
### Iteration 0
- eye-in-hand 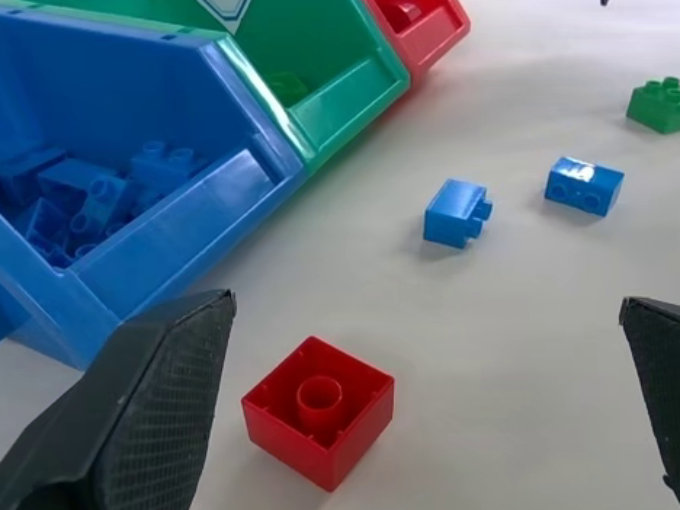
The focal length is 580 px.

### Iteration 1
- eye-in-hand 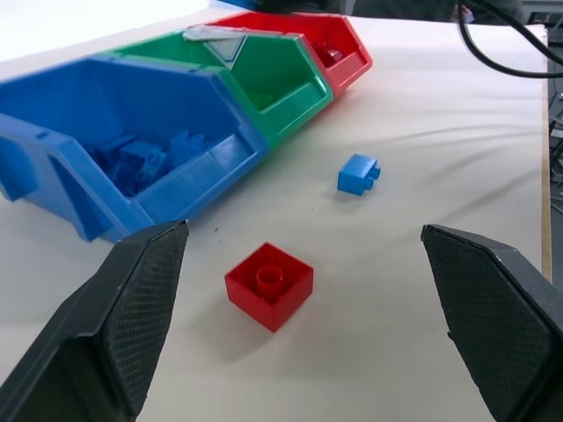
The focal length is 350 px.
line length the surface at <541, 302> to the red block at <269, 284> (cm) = 11.7
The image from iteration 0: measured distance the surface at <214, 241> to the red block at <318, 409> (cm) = 7.9
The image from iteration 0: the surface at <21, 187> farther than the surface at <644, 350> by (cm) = 18.6
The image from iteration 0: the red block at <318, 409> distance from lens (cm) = 15.8
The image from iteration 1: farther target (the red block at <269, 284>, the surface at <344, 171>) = surface at <344, 171>
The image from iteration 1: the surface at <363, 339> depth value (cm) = 16.0
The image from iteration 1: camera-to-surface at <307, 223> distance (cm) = 23.1
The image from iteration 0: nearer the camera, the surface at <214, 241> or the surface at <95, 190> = surface at <214, 241>
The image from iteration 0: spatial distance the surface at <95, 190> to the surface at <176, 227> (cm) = 7.0
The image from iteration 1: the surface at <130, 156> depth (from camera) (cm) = 28.1
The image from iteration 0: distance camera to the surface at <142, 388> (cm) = 6.7
